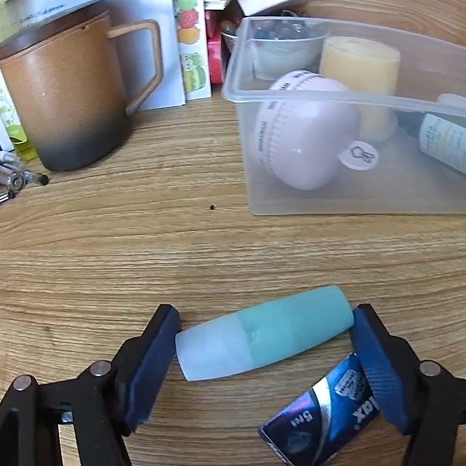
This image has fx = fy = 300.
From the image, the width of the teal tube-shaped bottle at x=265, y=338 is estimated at 0.023 m.
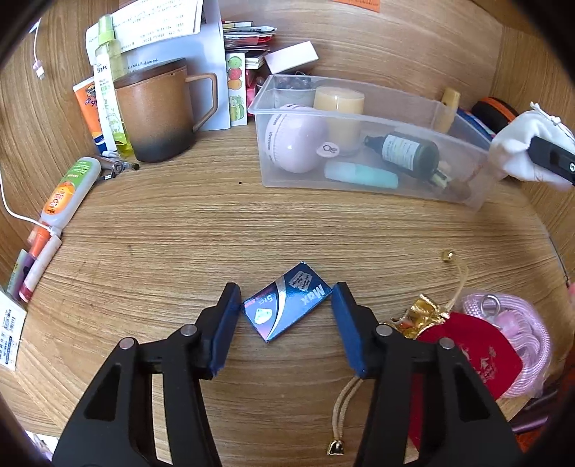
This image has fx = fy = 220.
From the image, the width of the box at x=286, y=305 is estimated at 0.026 m.
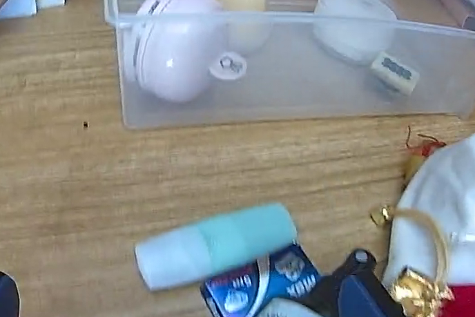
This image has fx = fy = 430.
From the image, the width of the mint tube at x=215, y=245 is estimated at 0.025 m.
